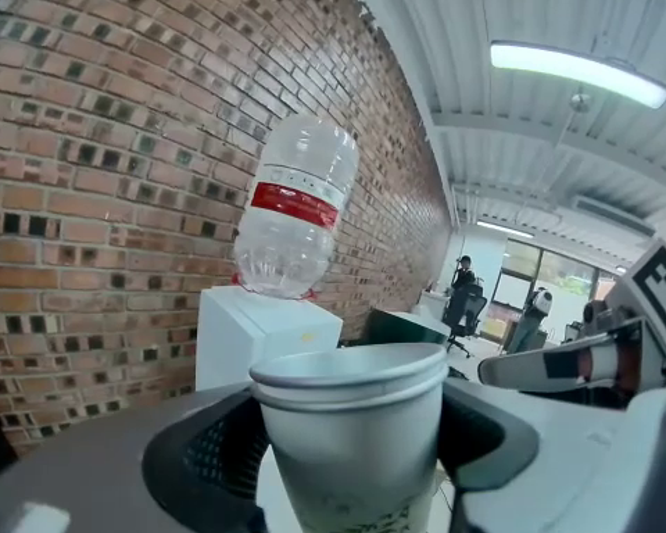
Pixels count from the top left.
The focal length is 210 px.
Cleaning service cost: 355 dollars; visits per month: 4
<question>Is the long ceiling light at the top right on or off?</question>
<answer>It's on.</answer>
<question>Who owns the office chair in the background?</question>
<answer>I can't tell from the photo.</answer>
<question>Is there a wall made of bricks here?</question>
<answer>Yes, a brick wall runs along the left side.</answer>
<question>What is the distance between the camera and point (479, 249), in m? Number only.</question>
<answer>4.15</answer>
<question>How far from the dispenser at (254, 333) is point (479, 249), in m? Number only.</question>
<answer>5.17</answer>
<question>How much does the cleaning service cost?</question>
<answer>355 dollars</answer>
